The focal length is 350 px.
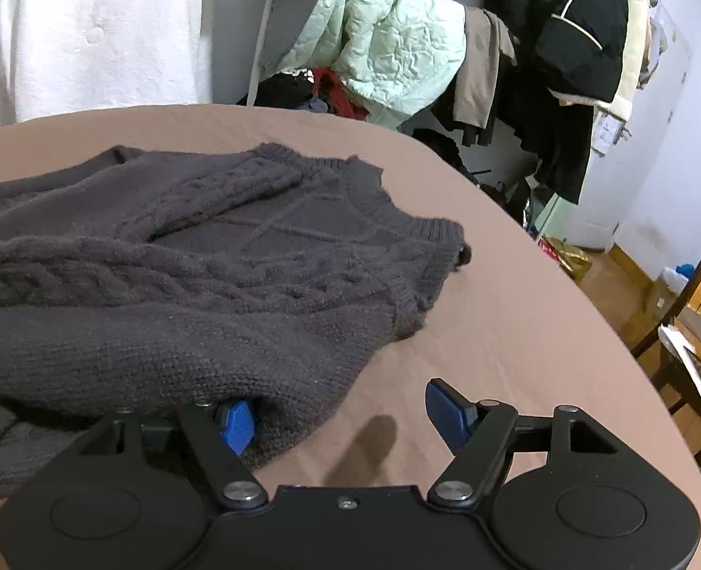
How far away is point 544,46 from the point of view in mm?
839

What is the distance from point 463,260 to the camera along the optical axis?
11.26 inches

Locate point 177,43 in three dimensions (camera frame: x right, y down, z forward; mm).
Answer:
(-399, -575, 624)

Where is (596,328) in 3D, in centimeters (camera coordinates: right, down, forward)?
(23.7, 3.9, 28.3)

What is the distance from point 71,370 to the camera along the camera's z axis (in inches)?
3.51

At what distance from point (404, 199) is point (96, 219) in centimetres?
30.1

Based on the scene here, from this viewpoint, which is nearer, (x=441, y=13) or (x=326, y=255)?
(x=326, y=255)

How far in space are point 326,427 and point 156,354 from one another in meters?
0.086

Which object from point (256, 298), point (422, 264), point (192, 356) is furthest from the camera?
point (422, 264)

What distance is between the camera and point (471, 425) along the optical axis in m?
0.094

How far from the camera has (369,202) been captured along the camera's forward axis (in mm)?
318

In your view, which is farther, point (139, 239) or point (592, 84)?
point (592, 84)

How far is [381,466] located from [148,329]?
11.1 centimetres

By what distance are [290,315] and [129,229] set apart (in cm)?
13.3

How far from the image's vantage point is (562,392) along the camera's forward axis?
206mm

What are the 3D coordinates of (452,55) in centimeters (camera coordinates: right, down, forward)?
(32.7, -74.3, 94.6)

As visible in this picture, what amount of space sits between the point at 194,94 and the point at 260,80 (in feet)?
0.852

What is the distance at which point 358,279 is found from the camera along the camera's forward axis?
214mm

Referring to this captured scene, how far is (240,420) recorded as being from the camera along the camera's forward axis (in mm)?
99

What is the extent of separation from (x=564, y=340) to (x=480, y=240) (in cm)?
13.9

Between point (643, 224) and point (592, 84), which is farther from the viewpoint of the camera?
point (643, 224)

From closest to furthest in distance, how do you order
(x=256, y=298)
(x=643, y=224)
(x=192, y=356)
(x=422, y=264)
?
(x=192, y=356) < (x=256, y=298) < (x=422, y=264) < (x=643, y=224)

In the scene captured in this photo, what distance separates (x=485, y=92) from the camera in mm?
1045
